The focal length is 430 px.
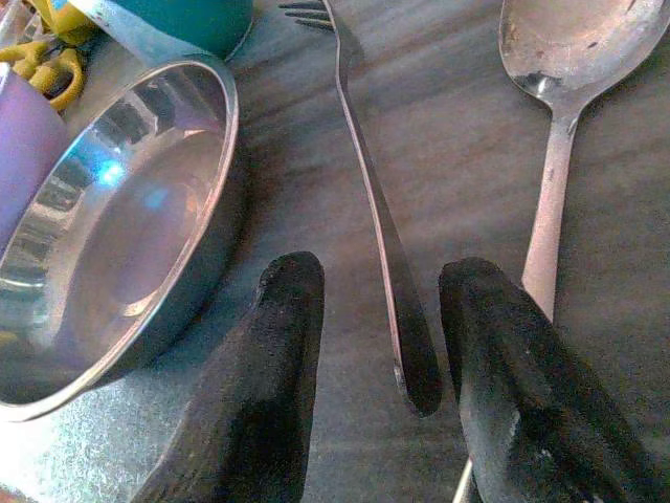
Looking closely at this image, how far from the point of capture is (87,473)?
0.523 feet

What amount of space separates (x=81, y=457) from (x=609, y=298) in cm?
19.1

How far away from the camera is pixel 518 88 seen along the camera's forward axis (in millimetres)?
124

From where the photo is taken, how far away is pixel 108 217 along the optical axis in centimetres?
22.6

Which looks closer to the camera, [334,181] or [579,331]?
[579,331]

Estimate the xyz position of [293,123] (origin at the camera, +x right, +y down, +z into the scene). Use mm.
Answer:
(-17, -51, 175)

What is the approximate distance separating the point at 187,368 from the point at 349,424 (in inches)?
2.78

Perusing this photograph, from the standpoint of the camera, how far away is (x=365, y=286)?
125 mm

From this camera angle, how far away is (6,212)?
0.733 ft

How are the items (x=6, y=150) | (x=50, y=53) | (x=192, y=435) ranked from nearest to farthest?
(x=192, y=435), (x=6, y=150), (x=50, y=53)

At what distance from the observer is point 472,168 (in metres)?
0.121

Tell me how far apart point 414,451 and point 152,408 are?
103mm

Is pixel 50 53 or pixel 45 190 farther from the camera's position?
pixel 50 53

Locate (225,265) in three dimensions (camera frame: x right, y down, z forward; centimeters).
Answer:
(-4.0, 0.8, 15.5)

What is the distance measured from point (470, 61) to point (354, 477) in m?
0.129

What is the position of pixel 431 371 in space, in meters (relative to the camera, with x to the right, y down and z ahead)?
(0.024, 0.031, 0.105)

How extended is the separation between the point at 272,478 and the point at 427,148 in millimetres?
105

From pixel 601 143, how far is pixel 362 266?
0.070 m

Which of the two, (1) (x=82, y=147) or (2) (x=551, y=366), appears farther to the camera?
(1) (x=82, y=147)

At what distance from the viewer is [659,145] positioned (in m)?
0.097

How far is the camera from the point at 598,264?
93mm

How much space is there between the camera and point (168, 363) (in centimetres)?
15.8

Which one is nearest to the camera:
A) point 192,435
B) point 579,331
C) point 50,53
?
point 192,435
